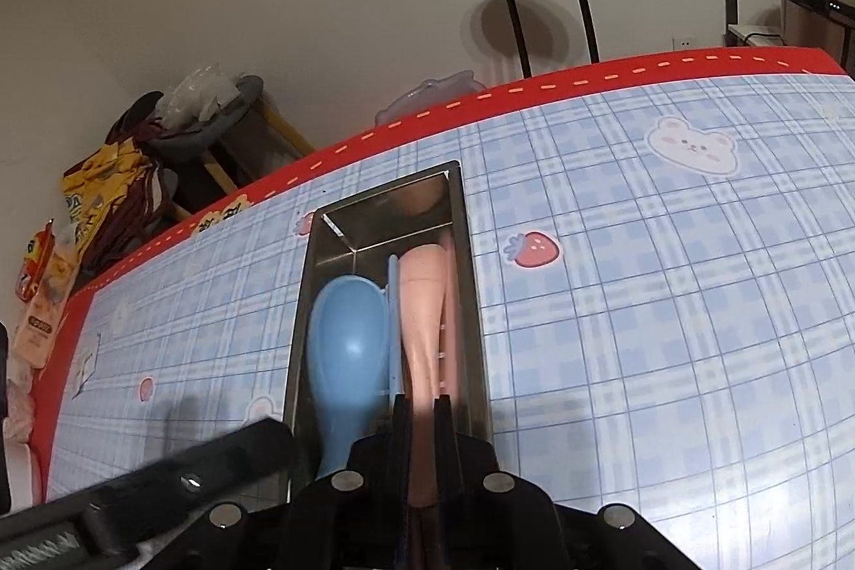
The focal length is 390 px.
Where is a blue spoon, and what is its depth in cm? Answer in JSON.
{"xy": [348, 327], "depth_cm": 15.1}
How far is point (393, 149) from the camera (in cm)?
30.9
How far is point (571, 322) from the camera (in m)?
0.181
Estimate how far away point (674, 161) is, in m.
0.196
